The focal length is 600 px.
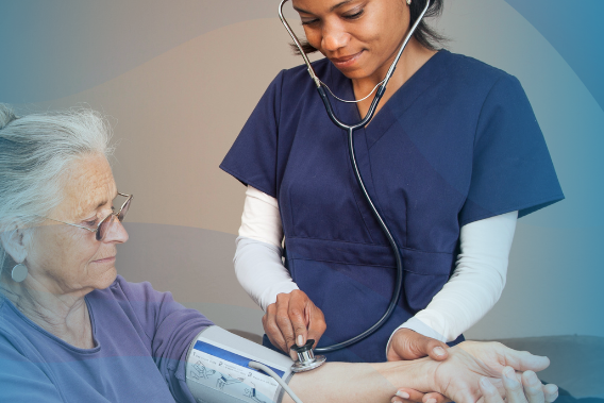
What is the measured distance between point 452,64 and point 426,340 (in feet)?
1.10

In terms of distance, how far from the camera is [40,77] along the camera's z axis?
0.67 m

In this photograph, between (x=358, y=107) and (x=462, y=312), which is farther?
(x=358, y=107)

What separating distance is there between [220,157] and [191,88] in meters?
0.12

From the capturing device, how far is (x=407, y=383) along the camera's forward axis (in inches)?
25.8

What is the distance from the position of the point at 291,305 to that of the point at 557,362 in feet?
0.93

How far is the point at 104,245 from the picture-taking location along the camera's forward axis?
70cm

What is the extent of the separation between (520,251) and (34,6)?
577mm

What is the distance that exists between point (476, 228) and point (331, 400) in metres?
0.27

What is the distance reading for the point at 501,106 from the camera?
67 centimetres

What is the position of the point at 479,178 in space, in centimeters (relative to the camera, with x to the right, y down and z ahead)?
(20, -3, 68)

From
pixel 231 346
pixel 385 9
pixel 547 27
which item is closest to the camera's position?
pixel 547 27

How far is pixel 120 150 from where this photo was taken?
0.74 meters

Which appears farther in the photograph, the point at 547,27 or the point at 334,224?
the point at 334,224

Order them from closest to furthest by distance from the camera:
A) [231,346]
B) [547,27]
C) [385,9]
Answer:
[547,27], [385,9], [231,346]

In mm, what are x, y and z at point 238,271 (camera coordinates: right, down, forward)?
(-83, 92, 781)

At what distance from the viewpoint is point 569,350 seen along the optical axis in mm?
555

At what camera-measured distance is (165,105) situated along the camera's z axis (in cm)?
74

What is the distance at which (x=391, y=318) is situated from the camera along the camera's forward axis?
2.34 ft

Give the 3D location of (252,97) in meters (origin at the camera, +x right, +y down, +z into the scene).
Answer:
(-0.07, -0.15, 0.85)

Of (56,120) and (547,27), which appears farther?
(56,120)

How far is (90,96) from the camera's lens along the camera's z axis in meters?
0.69

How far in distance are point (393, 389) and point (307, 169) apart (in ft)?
0.94
